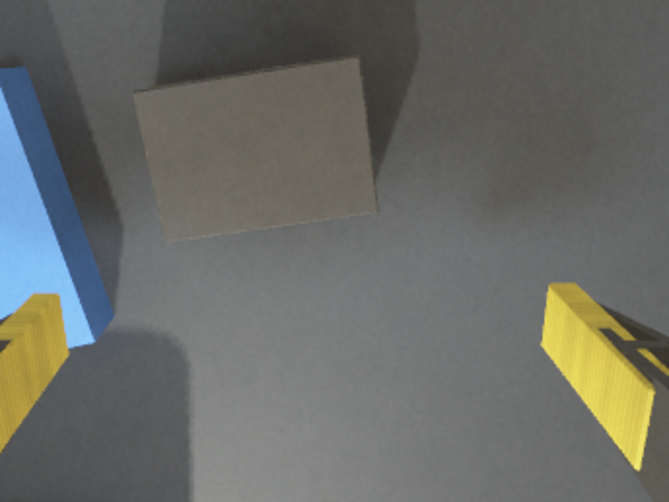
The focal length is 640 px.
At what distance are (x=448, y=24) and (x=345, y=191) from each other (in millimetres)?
59

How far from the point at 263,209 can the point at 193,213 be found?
0.019 m

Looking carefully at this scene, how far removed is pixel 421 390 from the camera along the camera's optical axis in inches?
8.71

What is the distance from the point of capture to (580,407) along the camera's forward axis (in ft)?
0.736

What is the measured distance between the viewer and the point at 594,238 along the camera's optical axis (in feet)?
0.676

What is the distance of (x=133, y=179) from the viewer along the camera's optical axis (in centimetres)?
19.7

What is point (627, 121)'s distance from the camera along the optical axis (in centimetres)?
19.5

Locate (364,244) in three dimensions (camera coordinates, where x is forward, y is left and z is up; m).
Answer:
(0.205, -0.010, 0.002)

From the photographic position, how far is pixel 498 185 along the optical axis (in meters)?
0.200

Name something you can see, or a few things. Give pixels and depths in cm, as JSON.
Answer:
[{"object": "block", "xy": [259, 148], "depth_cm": 17.0}]

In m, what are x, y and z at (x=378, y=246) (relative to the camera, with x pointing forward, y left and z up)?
(0.205, -0.014, 0.002)

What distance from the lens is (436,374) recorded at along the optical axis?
22.0cm

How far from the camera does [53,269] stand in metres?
0.185
